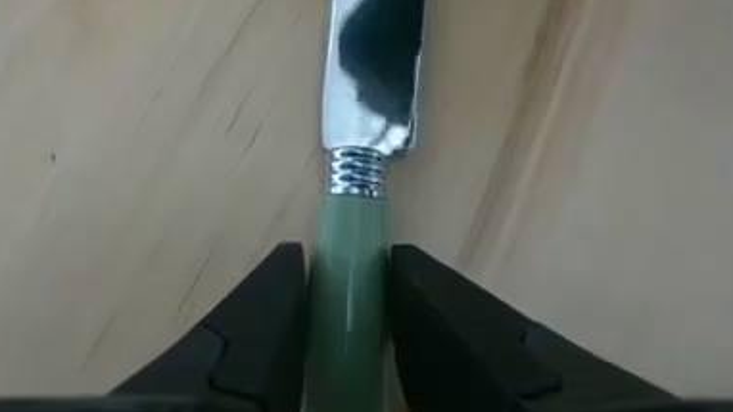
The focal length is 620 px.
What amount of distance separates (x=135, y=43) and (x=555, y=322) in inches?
3.80

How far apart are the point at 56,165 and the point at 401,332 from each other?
0.072m

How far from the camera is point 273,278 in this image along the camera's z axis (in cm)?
8.8

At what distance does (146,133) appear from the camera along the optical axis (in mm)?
116

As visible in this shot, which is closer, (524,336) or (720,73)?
(524,336)

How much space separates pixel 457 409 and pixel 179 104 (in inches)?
3.03

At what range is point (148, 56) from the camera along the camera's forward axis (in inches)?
4.68

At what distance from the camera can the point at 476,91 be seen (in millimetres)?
125

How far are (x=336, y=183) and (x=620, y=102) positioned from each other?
6.1 centimetres

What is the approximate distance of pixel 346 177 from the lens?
0.354 feet

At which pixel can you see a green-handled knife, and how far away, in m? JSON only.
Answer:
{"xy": [348, 347], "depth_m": 0.100}

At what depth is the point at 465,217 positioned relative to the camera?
0.120m

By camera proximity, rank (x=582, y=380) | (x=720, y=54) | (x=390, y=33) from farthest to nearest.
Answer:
(x=720, y=54)
(x=390, y=33)
(x=582, y=380)

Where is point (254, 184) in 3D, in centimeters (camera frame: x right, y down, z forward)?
(-2.1, -0.4, 11.7)

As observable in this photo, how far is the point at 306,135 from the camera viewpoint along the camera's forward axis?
11.9 centimetres

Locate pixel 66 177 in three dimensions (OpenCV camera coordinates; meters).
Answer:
(-0.057, -0.005, 0.112)

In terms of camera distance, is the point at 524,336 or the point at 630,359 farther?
the point at 630,359

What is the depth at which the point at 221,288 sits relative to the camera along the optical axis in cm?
11.2
